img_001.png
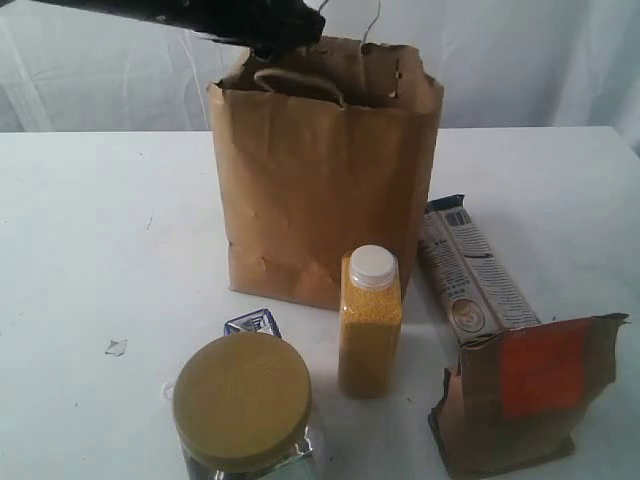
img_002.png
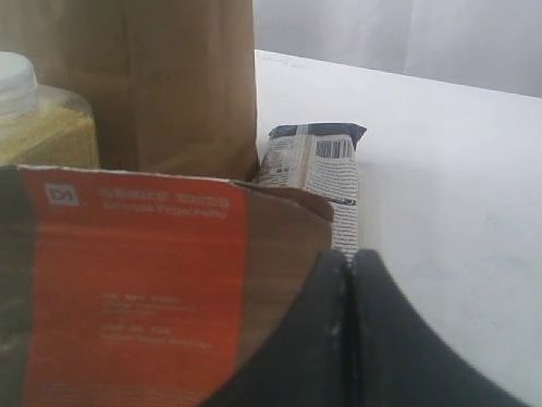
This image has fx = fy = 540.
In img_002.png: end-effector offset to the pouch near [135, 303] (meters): left: 0.064; down: 0.029; forward: 0.038
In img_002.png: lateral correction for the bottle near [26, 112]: left
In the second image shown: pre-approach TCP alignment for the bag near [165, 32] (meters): left: 0.104; up: 0.025
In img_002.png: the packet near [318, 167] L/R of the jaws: left
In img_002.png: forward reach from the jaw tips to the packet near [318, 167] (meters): 0.322
